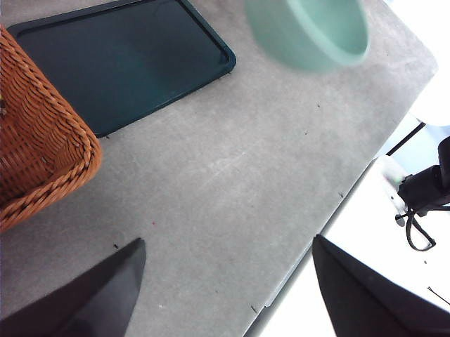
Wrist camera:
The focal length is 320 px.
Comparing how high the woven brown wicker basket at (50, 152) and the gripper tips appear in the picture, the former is higher.
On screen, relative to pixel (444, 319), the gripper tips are higher.
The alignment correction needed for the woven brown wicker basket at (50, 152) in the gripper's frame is 17.0cm to the left and 2.1cm down.
